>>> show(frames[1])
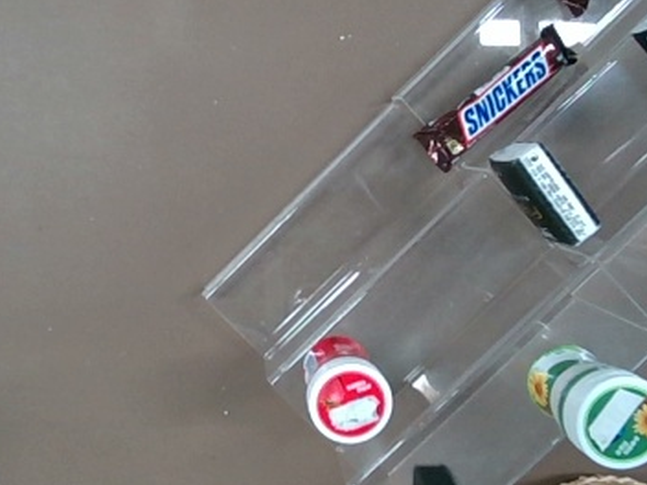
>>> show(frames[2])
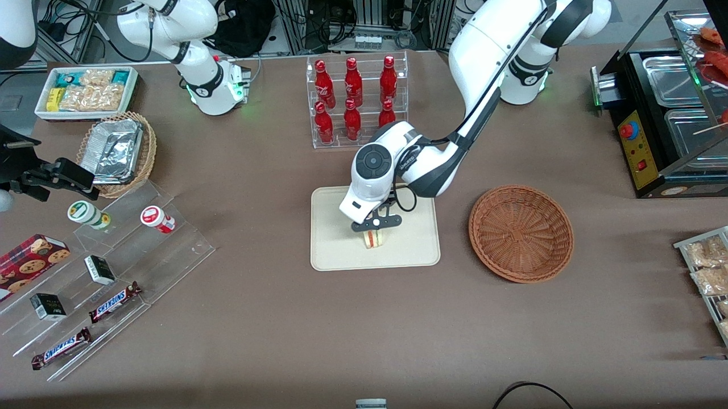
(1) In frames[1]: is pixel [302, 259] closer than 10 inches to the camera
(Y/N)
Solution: N
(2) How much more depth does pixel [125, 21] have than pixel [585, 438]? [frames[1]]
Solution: 6.7 inches
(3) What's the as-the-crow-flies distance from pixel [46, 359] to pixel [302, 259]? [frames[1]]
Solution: 9.4 inches
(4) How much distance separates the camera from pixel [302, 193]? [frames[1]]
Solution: 24.2 inches
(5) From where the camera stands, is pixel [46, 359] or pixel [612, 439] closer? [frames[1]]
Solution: pixel [612, 439]
